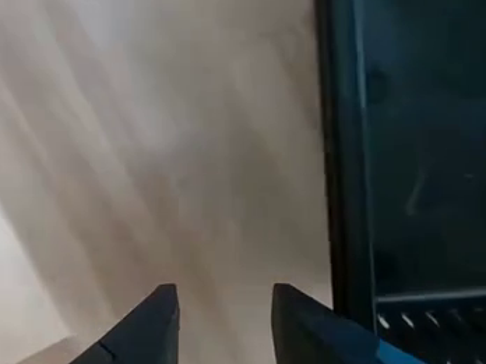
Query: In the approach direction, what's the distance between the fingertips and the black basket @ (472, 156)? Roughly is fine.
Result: 2 in
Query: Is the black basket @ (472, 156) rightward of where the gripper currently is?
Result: Yes
